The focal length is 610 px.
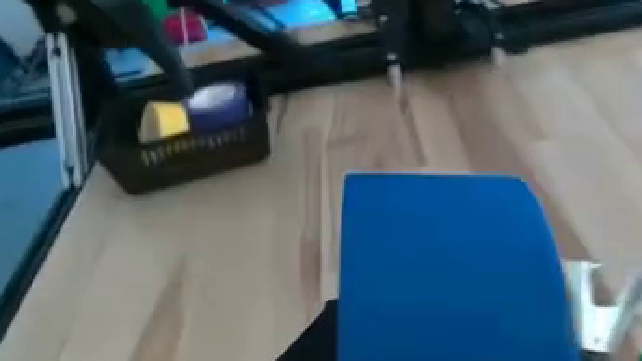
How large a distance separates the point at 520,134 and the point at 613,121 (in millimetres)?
76

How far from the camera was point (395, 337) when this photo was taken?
0.063 m

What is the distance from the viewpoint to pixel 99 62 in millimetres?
637

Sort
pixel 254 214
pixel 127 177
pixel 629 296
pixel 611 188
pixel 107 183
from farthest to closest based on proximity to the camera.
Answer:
1. pixel 107 183
2. pixel 127 177
3. pixel 254 214
4. pixel 611 188
5. pixel 629 296

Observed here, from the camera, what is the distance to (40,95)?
726mm

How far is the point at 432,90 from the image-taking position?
588 mm

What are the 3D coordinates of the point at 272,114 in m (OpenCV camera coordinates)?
(-0.047, -0.066, 0.621)

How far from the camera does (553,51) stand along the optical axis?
0.599m

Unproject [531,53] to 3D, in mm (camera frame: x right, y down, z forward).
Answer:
(215, -130, 606)

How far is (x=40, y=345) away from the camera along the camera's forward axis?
418mm

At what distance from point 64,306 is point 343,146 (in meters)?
0.257

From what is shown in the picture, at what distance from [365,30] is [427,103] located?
195mm

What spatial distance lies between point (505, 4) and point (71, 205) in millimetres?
494

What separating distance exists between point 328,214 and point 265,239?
0.051 meters

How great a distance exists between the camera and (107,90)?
645 millimetres

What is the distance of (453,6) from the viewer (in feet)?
1.997

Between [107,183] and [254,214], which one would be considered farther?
[107,183]

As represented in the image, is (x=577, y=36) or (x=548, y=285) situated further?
(x=577, y=36)

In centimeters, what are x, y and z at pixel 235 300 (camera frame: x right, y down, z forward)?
(-5.7, 8.2, 41.0)

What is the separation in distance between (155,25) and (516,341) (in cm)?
27.5

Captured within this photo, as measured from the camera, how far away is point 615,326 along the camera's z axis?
0.309m

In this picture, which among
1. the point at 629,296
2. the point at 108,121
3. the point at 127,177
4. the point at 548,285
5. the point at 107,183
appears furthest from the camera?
the point at 108,121

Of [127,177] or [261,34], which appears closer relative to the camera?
[127,177]
